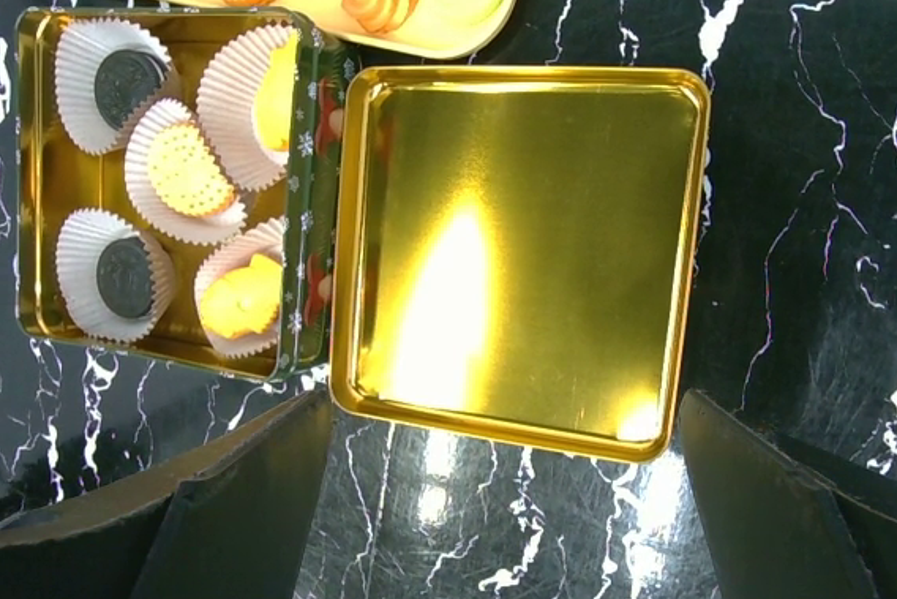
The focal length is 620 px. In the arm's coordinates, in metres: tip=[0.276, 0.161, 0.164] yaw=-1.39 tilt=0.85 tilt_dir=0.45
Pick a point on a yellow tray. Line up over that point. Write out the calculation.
Yellow tray: pixel (458, 13)
Going straight down, the gripper lands at: (602, 348)
Gap right in the image ~ -0.064 m
Gap up in the image ~ 0.158 m
Image right, in the arm's axes = (cos(yaw), sin(yaw)) = (cos(-1.39), sin(-1.39)) = (0.180, -0.984)
Image up, in the arm's axes = (-sin(yaw), cos(yaw)) = (0.984, 0.180)
Move = gap right * image right + gap up * image up = -0.064 * (0.180, -0.984) + 0.158 * (0.984, 0.180) = (0.144, 0.091) m
Target = tip + move = (0.276, 0.161) + (0.144, 0.091) = (0.420, 0.252) m
Length of the move = sqrt(0.144**2 + 0.091**2) = 0.170 m
Lined up already (within 0.02 m)? 0.170 >= 0.02, so no
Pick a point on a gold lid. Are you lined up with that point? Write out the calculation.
Gold lid: pixel (529, 247)
Going straight down, the gripper lands at: (602, 348)
Gap right in the image ~ -0.035 m
Gap up in the image ~ 0.049 m
Image right, in the arm's axes = (cos(yaw), sin(yaw)) = (cos(-1.39), sin(-1.39)) = (0.180, -0.984)
Image up, in the arm's axes = (-sin(yaw), cos(yaw)) = (0.984, 0.180)
Move = gap right * image right + gap up * image up = -0.035 * (0.180, -0.984) + 0.049 * (0.984, 0.180) = (0.042, 0.043) m
Target = tip + move = (0.276, 0.161) + (0.042, 0.043) = (0.318, 0.204) m
Length of the move = sqrt(0.042**2 + 0.043**2) = 0.060 m
Lined up (within 0.02 m)? 0.060 >= 0.02, so no
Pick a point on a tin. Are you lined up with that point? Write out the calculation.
Tin: pixel (38, 329)
Going straight down, the gripper lands at: (602, 348)
Gap right in the image ~ -0.305 m
Gap up in the image ~ 0.009 m
Image right, in the arm's axes = (cos(yaw), sin(yaw)) = (cos(-1.39), sin(-1.39)) = (0.180, -0.984)
Image up, in the arm's axes = (-sin(yaw), cos(yaw)) = (0.984, 0.180)
Move = gap right * image right + gap up * image up = -0.305 * (0.180, -0.984) + 0.009 * (0.984, 0.180) = (-0.046, 0.302) m
Target = tip + move = (0.276, 0.161) + (-0.046, 0.302) = (0.230, 0.463) m
Length of the move = sqrt((-0.046)**2 + 0.302**2) = 0.305 m
Lined up (within 0.02 m)? 0.305 >= 0.02, so no
